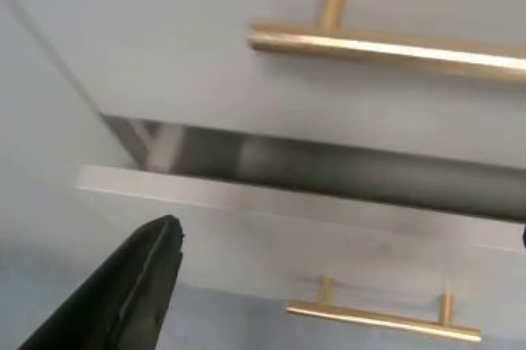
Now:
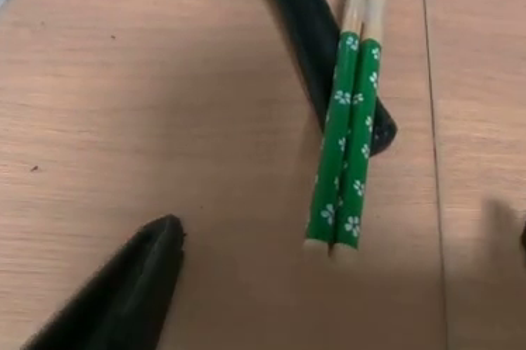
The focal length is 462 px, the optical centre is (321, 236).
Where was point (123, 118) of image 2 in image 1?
out of view
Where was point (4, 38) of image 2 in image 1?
out of view
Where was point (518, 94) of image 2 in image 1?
out of view
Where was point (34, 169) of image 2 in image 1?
out of view
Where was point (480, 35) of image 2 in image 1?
out of view
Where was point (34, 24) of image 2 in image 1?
out of view
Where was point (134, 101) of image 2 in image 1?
out of view
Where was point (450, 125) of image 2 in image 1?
out of view
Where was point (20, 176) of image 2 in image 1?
out of view
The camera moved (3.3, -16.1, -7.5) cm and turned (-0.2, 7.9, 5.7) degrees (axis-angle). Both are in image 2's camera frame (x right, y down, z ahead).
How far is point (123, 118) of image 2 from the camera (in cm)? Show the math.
In image 1: out of view, so can't triangulate
Depth by eye ≈ 16.1 cm
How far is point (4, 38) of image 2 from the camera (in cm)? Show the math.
In image 1: out of view, so can't triangulate
Depth by eye ≈ 16.5 cm
